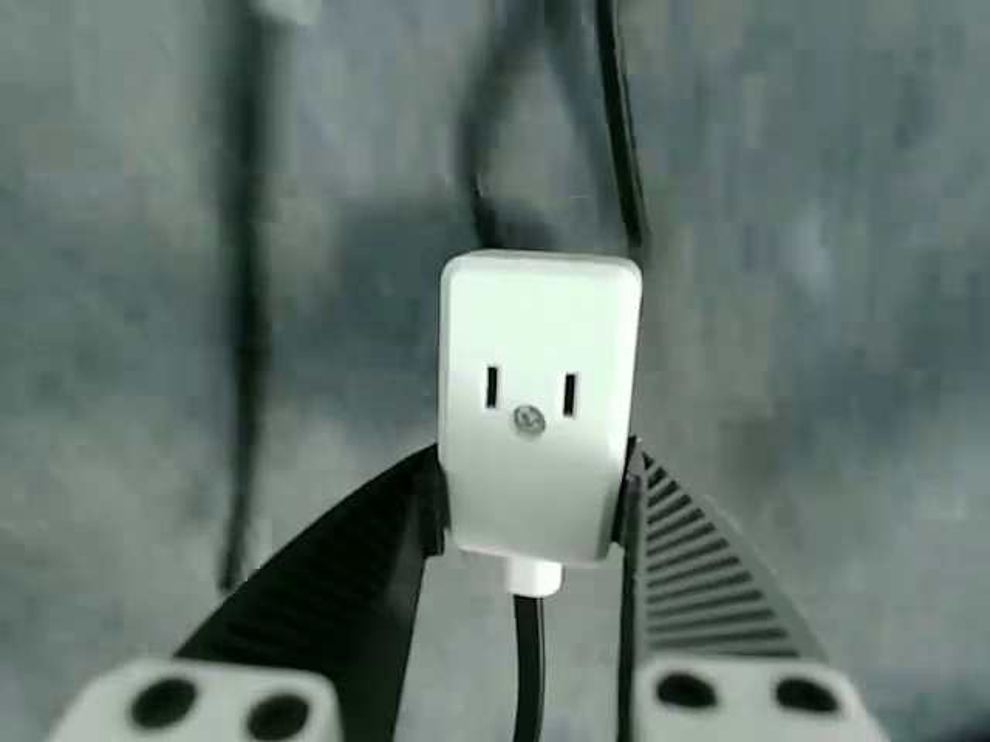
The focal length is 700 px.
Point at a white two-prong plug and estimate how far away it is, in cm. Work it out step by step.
Pixel: (537, 325)
Opposite edges: (440, 417), (626, 431)
Size in pixels = √((626 - 440)² + (431 - 417)²) = 187 px
Real size ≈ 3.2 cm
Distance = focal length · real size / size in pixels = 700 · 3.2 / 187 = 12.0 cm
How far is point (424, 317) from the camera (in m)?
0.14
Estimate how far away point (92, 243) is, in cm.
12.9
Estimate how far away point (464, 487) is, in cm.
12.4
